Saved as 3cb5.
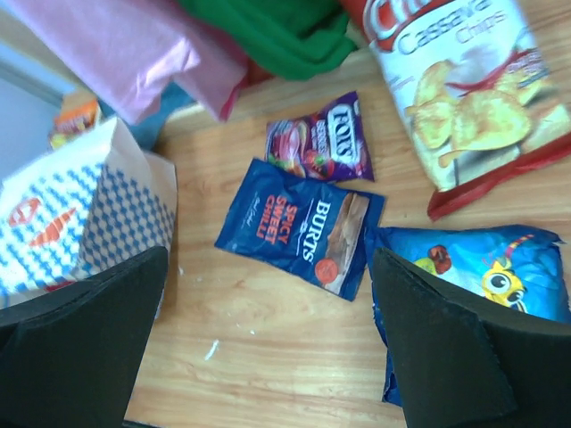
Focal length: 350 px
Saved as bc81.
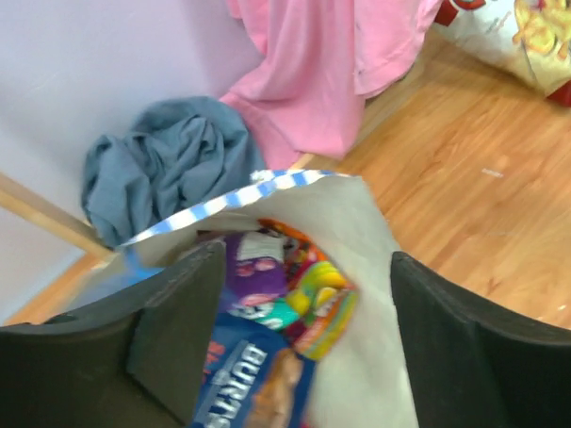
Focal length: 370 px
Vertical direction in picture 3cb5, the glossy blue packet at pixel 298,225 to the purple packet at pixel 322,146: up.
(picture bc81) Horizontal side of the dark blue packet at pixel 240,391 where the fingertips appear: right
